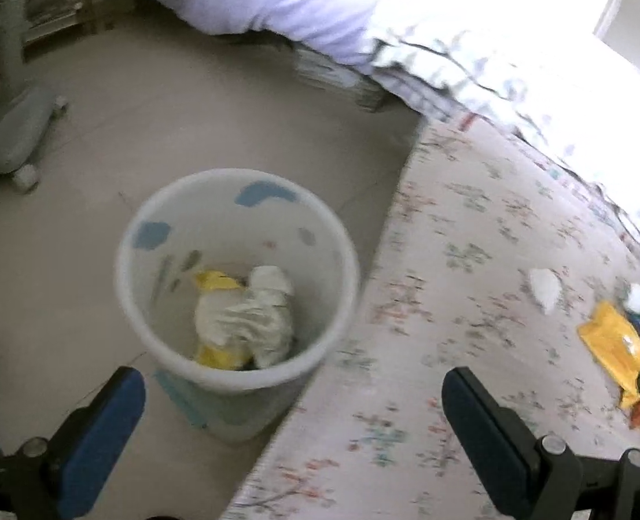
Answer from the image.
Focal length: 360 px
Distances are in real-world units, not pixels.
Q1. I'd like to know the distance between point column 371, row 326 and point column 48, row 412. Roughly is fine. Tell me briefly.
A1. My estimate is 514 mm.

Q2. I'd like to know the distance between point column 295, row 450 and point column 265, row 152. Roughly is fine. Tell me briefly.
A2. My estimate is 697 mm.

Q3. I'd like to know the distance between point column 304, row 369 and point column 78, row 194. Roughly is fine. Tell me briefly.
A3. My estimate is 663 mm.

